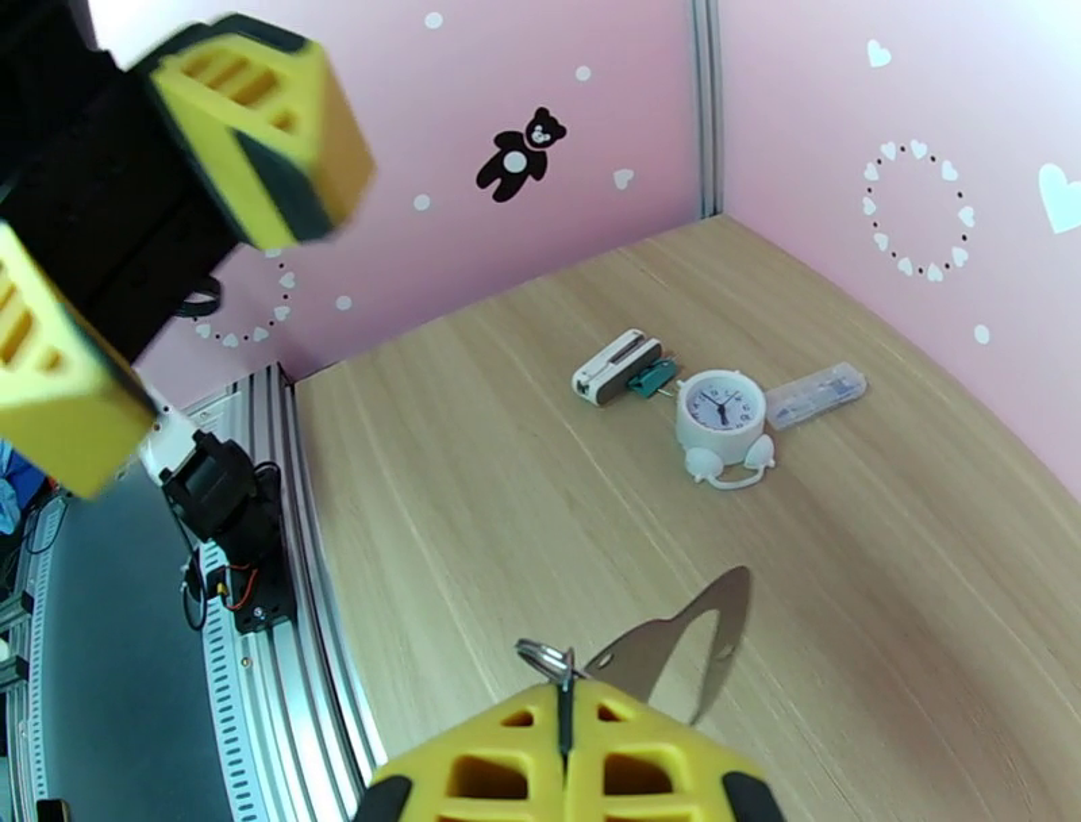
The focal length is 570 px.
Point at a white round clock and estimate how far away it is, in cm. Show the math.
Position in the image: (722, 403)
Edges: (676, 415), (765, 419)
Apparent size = √((765 - 676)² + (419 - 415)²) = 89 px
Physical size ≈ 8.3 cm
Depth = focal length × physical size / apparent size = 570 × 8.3 / 89 = 53.2 cm
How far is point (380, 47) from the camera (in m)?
0.550
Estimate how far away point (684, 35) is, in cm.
69.5
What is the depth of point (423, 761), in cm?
6.5
